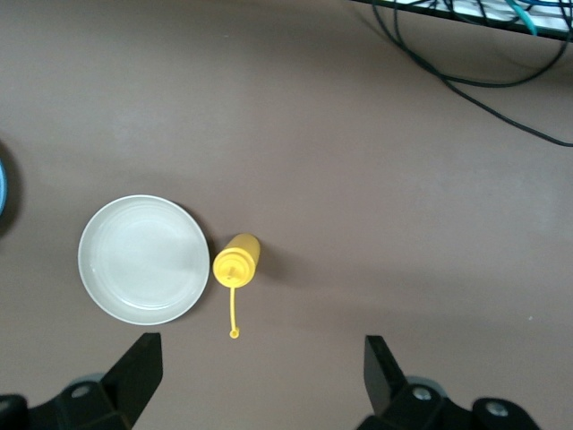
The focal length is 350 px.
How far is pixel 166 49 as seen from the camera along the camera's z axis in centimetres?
51.7

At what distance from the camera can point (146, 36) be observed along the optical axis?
516 mm

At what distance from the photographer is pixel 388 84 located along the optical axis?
1.700ft

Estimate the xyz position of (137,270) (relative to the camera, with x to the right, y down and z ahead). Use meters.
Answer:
(-0.236, 0.083, 0.538)

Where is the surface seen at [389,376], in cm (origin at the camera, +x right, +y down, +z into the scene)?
(3.4, 5.4, 11.5)

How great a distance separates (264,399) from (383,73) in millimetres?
545

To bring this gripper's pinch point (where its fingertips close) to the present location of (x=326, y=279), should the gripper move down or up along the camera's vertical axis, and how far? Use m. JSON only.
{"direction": "down", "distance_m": 0.039}

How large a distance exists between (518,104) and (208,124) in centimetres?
47.1

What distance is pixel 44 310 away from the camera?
0.550m

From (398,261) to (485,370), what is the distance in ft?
0.753

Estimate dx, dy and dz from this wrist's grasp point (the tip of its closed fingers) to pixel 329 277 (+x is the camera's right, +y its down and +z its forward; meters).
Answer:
(0.073, 0.035, 0.376)

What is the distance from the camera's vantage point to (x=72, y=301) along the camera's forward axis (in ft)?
1.799

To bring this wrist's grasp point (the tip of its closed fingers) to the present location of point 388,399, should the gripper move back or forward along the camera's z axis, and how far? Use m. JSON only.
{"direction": "back", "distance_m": 0.051}

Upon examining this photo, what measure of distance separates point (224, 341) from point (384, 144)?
1.301 feet

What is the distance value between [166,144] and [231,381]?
0.388 meters

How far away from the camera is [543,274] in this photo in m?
0.537

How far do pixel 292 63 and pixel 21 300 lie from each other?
566mm

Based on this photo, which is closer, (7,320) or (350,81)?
(350,81)

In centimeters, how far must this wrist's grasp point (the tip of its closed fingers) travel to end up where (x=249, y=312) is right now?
39.7

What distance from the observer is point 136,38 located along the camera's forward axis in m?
0.516

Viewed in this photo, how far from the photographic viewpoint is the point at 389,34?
1.676 feet

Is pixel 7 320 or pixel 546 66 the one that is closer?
pixel 546 66

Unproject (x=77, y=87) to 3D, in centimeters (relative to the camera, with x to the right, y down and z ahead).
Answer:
(-32.2, -19.7, 52.2)

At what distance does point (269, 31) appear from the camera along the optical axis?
1.686 ft
